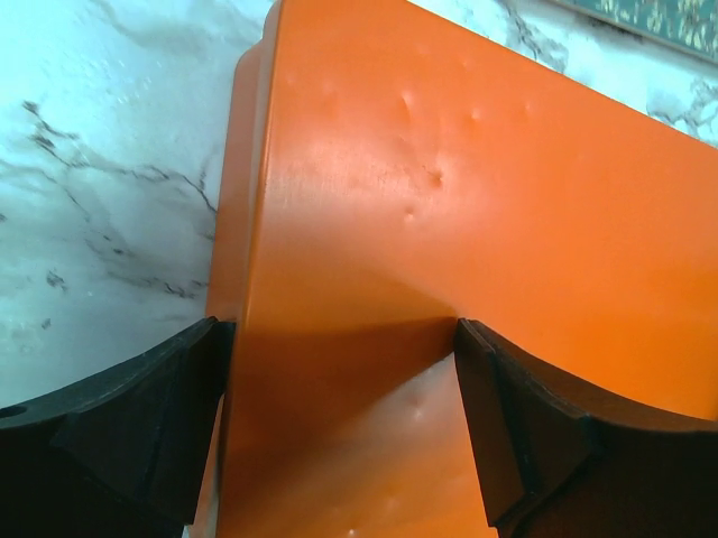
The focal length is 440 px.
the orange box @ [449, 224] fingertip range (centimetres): 5
